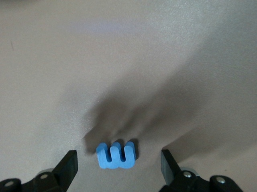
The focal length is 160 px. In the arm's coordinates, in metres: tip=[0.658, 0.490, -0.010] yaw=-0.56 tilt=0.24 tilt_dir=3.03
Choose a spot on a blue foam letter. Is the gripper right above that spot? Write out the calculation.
Blue foam letter: pixel (116, 155)
Going straight down, the gripper lands at: (119, 152)
Error right in the image ≈ 0.003 m
Error up in the image ≈ 0.008 m
Image right, in the arm's axes = (cos(yaw), sin(yaw)) = (cos(-0.56), sin(-0.56)) = (0.847, -0.531)
Image up, in the arm's axes = (-sin(yaw), cos(yaw)) = (0.531, 0.847)
Move = error right × image right + error up × image up = 0.003 × (0.847, -0.531) + 0.008 × (0.531, 0.847) = (0.007, 0.005) m
Goal = tip + move = (0.658, 0.490) + (0.007, 0.005) = (0.665, 0.495) m
Distance to move = √(0.007² + 0.005²) = 0.009 m
Lined up (within 0.02 m)? 0.009 < 0.02, so yes
